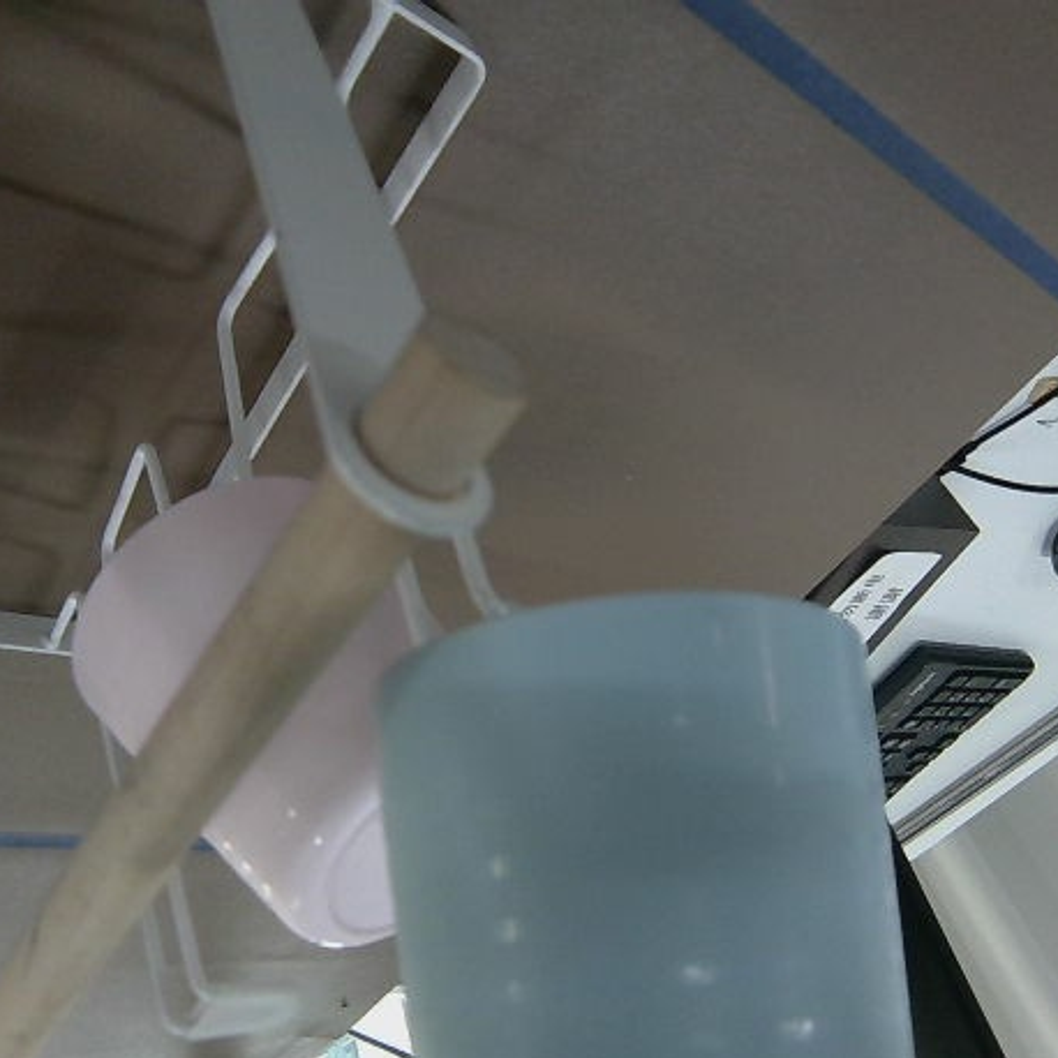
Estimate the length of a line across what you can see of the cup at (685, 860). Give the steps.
Actual size ~ 6.4 cm
Edge pixels: (395, 892), (888, 839)
Size in the image = sqrt((888 - 395)**2 + (892 - 839)**2) = 496 px
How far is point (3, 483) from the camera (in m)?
0.305
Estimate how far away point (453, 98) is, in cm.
25.8
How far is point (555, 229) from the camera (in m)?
0.304
